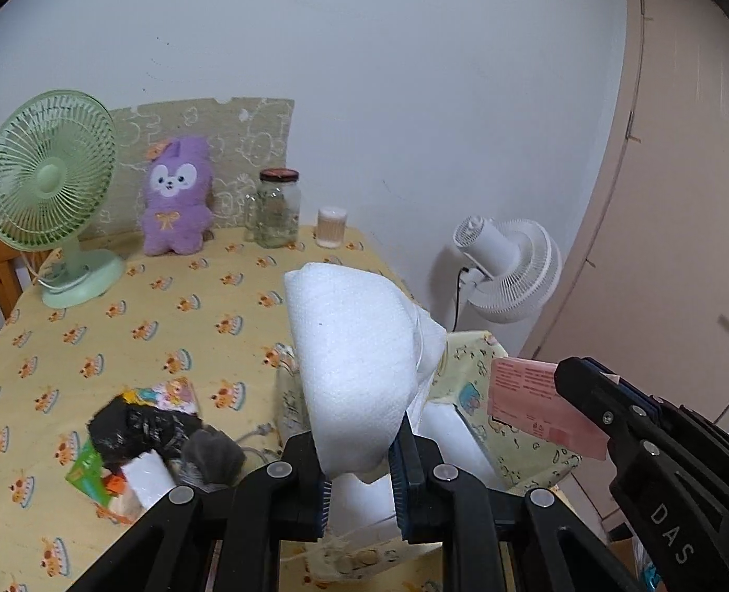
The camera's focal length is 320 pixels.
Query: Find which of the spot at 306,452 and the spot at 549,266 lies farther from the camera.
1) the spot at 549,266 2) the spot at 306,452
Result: 1
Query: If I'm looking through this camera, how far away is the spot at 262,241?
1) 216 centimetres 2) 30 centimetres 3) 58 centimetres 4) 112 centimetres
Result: 3
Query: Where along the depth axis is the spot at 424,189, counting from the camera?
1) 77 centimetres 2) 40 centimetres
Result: 1
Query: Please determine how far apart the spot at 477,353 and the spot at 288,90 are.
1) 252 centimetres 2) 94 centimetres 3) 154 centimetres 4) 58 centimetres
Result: 4
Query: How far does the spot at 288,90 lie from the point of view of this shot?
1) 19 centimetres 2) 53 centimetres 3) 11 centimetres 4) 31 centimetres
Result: 2
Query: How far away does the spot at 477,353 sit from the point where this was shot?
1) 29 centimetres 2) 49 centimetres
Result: 1
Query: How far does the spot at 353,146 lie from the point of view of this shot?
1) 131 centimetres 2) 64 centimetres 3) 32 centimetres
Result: 2
